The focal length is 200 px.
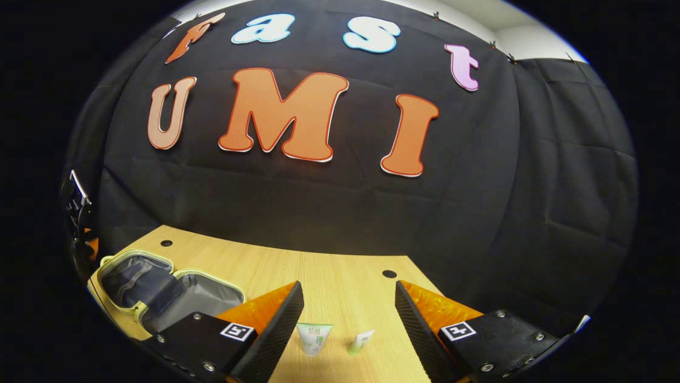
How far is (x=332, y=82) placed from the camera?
50.9 centimetres

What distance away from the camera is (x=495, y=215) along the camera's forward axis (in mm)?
706

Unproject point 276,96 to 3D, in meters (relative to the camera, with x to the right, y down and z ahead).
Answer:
(-0.181, -0.318, 0.506)

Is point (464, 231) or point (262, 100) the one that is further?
point (464, 231)

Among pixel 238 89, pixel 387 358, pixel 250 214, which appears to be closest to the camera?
pixel 387 358

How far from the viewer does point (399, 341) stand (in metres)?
0.306

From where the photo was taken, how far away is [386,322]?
0.376m

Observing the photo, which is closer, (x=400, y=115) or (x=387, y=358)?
(x=387, y=358)

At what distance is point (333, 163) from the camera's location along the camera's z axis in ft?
1.927

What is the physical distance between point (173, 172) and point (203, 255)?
338 mm

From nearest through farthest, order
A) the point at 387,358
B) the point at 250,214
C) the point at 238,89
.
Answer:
1. the point at 387,358
2. the point at 238,89
3. the point at 250,214

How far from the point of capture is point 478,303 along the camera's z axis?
26.45 inches

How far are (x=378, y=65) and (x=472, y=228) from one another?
790 millimetres

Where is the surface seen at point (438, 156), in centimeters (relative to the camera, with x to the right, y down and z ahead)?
(32.8, -14.0, 61.4)

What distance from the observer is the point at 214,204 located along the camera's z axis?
0.587 metres

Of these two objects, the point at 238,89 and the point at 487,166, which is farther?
the point at 487,166

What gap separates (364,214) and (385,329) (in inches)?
15.90

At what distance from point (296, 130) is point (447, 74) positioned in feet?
1.887

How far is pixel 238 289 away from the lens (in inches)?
13.22

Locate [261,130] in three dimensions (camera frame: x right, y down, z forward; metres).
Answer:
(-0.226, -0.206, 0.532)

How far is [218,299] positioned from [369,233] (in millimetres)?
522

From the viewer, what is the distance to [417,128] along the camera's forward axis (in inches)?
22.74

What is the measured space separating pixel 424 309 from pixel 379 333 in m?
0.375
